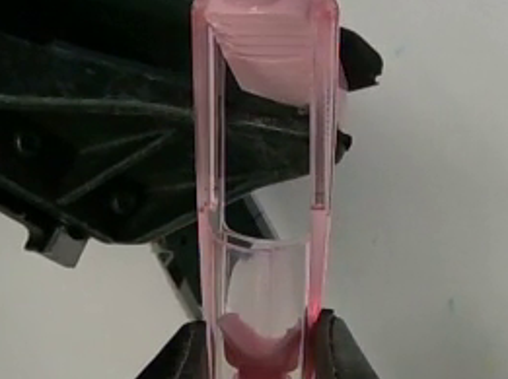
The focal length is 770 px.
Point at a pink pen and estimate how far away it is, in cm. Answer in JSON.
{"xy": [261, 20], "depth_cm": 13.3}
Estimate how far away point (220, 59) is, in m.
0.146
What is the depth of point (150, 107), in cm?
16.6
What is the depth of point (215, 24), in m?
0.137
